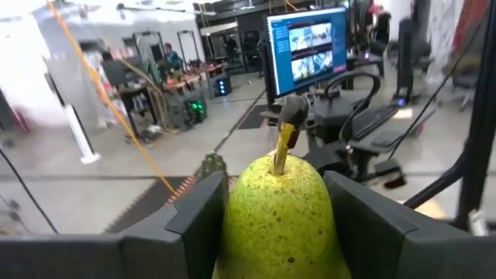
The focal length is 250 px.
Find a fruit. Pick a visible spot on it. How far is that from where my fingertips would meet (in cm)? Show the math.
Where the fingertips would meet: pixel (273, 185), depth ≈ 11.0 cm
Fruit: pixel (280, 237), depth ≈ 7.5 cm
Ahead = object depth - fingertip depth = 7.5 - 11.0 = -3.5 cm
Right of the fingertips ≈ -0.1 cm
Down from the fingertips ≈ 1.0 cm
Total distance = sqrt(ahead^2 + right^2 + down^2) = sqrt((-3.5)^2 + (-0.1)^2 + 1.0^2) = 3.6 cm
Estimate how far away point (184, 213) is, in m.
0.069
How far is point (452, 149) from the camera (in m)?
2.516
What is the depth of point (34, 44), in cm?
442.3
